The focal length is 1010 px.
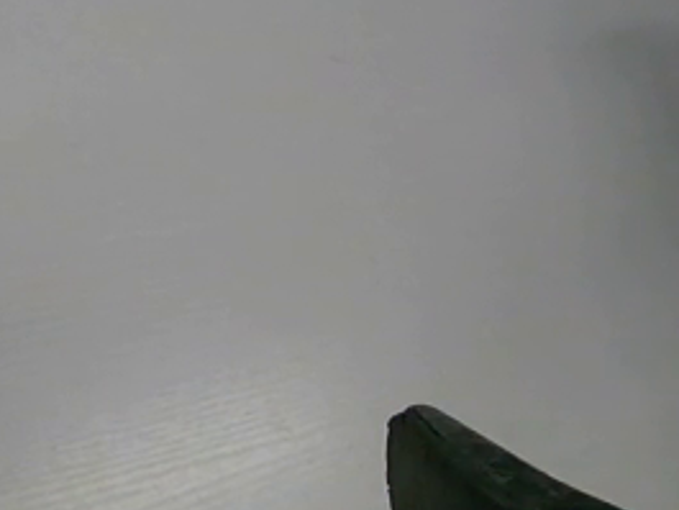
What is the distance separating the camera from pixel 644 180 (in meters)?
0.581

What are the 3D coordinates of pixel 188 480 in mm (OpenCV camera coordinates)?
(-59, 88, 386)

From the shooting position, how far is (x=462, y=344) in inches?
18.77

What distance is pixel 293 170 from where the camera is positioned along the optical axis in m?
0.470

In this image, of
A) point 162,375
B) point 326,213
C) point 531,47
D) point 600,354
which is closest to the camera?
point 162,375

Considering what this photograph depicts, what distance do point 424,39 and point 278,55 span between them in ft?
0.295

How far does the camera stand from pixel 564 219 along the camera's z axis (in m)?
0.541

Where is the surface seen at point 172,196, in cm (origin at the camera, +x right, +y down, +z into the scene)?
(-7.3, -2.6, 43.3)

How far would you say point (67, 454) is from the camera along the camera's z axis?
0.366 metres

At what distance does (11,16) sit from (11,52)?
0.062 ft

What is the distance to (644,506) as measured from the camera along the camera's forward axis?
0.490 metres

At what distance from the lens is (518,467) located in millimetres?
117

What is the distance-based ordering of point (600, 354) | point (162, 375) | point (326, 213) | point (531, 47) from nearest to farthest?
point (162, 375), point (326, 213), point (600, 354), point (531, 47)

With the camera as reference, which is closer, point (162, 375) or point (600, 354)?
point (162, 375)

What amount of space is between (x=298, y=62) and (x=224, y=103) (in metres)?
0.051

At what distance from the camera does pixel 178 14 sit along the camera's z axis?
47.4cm

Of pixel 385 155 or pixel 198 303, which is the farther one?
pixel 385 155

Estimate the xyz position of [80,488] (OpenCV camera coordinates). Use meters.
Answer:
(-0.097, 0.088, 0.364)

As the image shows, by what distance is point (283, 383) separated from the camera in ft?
1.391

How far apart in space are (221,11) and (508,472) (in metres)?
0.406

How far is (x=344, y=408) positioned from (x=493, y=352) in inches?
3.43

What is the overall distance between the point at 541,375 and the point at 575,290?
0.054 metres

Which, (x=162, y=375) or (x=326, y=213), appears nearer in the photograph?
(x=162, y=375)
